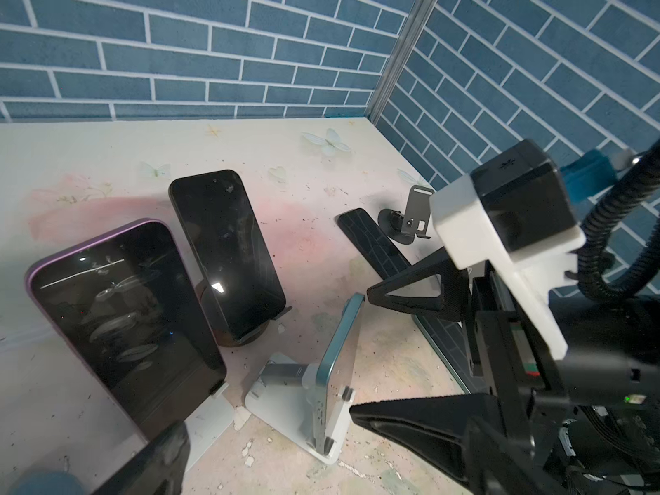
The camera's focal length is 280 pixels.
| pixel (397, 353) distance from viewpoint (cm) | 38.3 |
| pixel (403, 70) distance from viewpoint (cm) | 78.0 |
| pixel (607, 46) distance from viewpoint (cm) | 51.1 |
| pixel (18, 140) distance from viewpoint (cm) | 36.0 |
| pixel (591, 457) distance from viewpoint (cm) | 34.2 |
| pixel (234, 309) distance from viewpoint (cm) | 26.5 |
